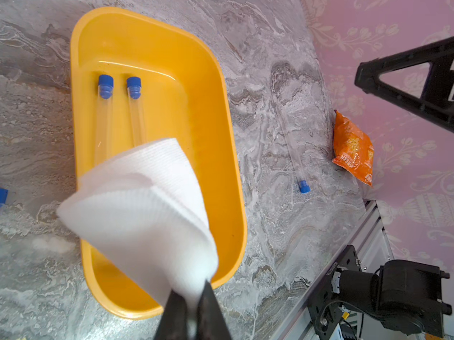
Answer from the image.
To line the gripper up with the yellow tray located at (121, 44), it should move 7.3 centimetres left and 7.2 centimetres up.
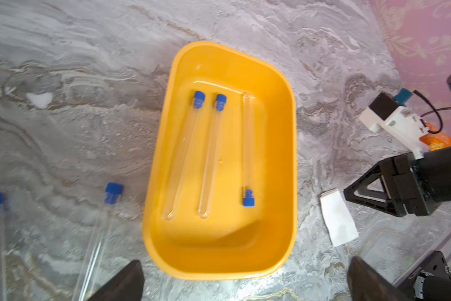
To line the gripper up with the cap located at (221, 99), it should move 3.6 centimetres left and 1.4 centimetres up.
